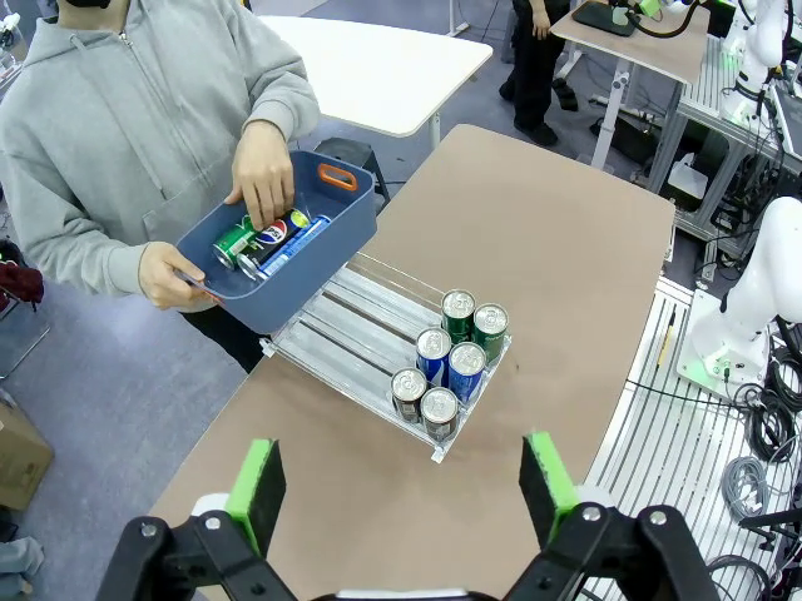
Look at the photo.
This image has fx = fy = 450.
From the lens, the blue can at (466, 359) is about 24.5 inches away.
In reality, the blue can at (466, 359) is 1.8 inches wide.
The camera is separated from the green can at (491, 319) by 25.7 inches.
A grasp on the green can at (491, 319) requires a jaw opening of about 1.8 inches.
